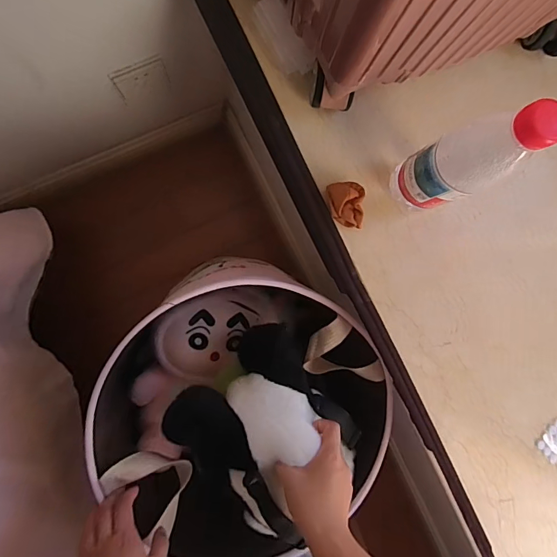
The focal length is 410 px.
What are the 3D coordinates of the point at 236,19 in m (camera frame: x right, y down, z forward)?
(-0.045, -0.288, 0.430)

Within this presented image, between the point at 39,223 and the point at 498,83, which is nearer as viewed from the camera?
the point at 498,83

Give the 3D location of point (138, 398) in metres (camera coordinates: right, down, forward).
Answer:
(-0.199, 0.169, 0.626)

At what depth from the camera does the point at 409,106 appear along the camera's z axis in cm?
46.2

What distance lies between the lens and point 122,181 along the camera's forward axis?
95.5 cm

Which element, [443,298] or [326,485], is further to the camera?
[443,298]

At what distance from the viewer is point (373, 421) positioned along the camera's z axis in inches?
22.09

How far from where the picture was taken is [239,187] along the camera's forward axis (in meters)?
1.04

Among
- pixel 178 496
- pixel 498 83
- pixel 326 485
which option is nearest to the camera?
pixel 326 485

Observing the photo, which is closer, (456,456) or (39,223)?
(456,456)

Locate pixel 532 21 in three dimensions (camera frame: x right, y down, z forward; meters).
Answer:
(0.274, -0.276, 0.397)

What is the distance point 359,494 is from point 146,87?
0.68m

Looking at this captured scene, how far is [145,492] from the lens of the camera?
1.766ft

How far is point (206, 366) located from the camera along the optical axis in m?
0.61

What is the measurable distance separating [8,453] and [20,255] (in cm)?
29.7

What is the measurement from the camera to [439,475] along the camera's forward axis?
1.578 ft

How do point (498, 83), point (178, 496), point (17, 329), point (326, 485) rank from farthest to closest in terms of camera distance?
point (17, 329) → point (178, 496) → point (498, 83) → point (326, 485)

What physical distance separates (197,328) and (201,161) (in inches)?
20.34

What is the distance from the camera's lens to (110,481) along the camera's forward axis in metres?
0.50

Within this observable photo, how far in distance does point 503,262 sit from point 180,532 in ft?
1.68

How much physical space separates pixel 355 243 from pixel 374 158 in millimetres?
102

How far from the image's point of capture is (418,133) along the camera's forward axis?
0.47 meters

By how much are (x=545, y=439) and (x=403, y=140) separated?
1.310 feet
